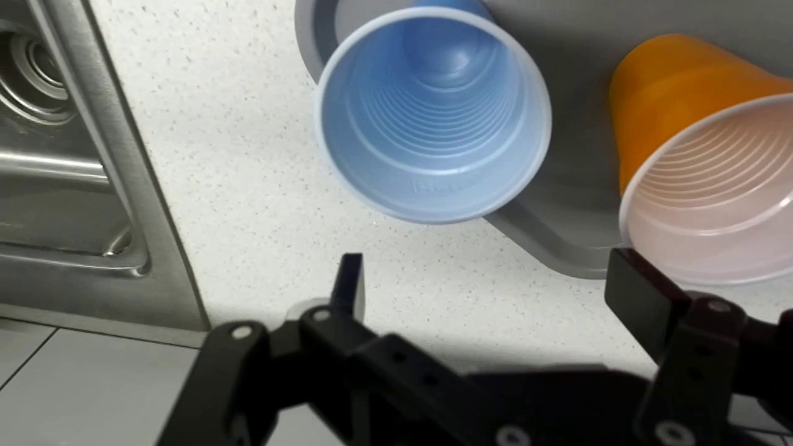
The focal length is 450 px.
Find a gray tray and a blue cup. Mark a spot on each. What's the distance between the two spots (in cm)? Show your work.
Gray tray: at (579, 34), depth ≈ 25.8 cm
Blue cup: at (433, 110), depth ≈ 26.6 cm
Difference in the image plane ≈ 9.2 cm
Depth difference = 26.6 − 25.8 = 0.8 cm
Straight-line distance = √(difference in the image plane² + depth difference²) = √(9.2² + 0.8²) = 9.2 cm
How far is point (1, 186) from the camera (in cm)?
53.5
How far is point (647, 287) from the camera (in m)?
0.132
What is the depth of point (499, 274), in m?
0.385
